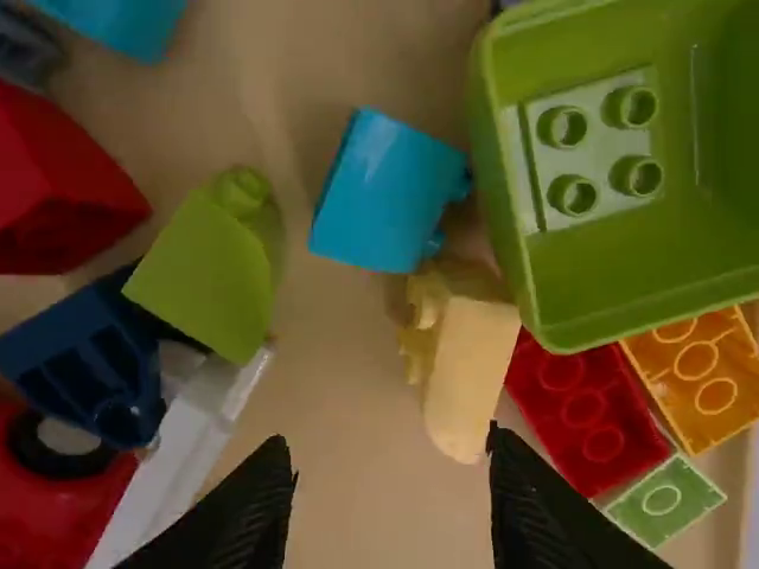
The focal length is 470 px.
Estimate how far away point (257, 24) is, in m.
0.111
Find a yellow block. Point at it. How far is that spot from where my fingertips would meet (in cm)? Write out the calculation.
Where the fingertips would meet: pixel (392, 457), depth ≈ 9.5 cm
Yellow block: pixel (459, 340), depth ≈ 11.2 cm
Ahead = object depth − fingertip depth = 11.2 − 9.5 = 1.7 cm
Right of the fingertips ≈ 1.6 cm
Down from the fingertips ≈ -2.2 cm
Distance = √(ahead² + right² + down²) = √(1.7² + 1.6² + (-2.2)²) = 3.2 cm
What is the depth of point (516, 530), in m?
0.079
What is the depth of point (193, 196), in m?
0.095
